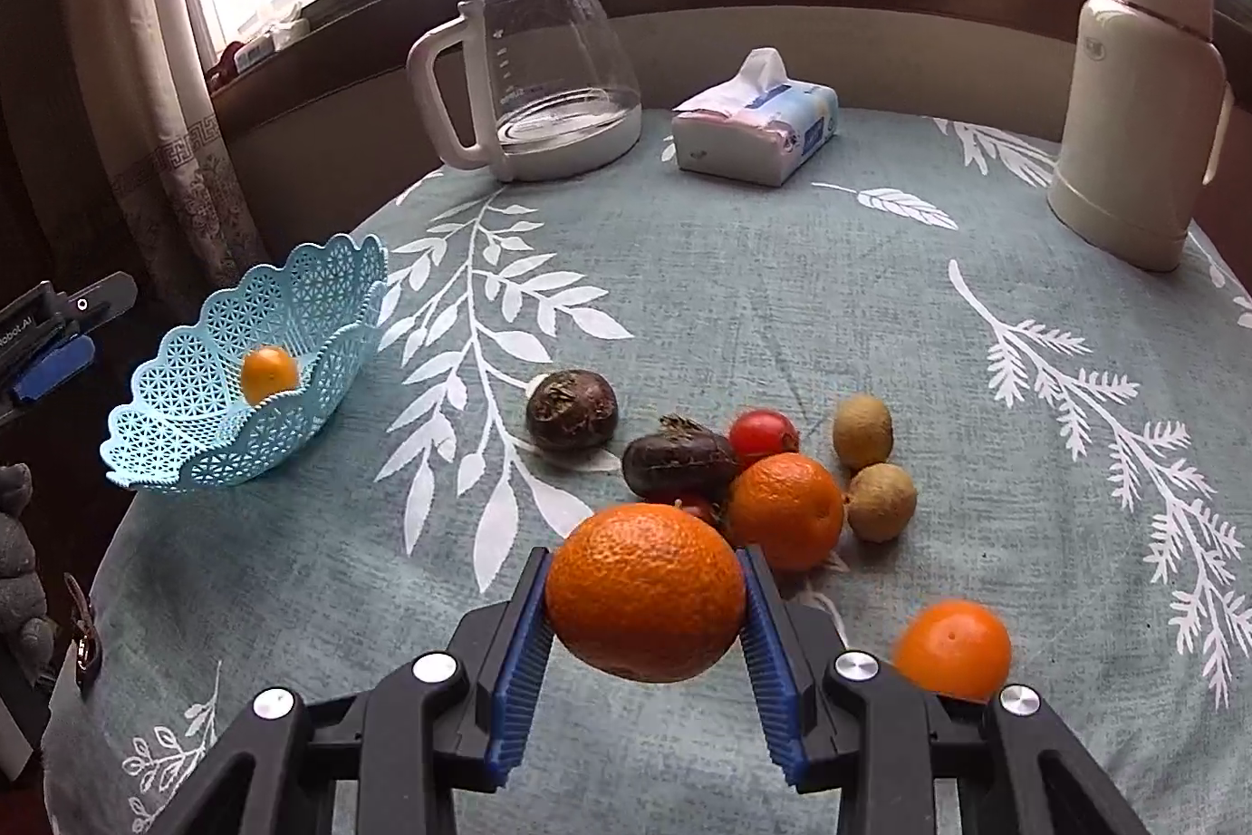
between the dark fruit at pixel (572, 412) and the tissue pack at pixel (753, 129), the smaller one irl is the dark fruit.
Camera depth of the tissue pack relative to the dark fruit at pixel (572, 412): farther.
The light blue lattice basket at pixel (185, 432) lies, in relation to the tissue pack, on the left side of it in the image.
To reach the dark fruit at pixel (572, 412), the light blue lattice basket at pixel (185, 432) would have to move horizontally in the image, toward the right.
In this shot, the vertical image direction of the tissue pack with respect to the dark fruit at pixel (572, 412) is up.
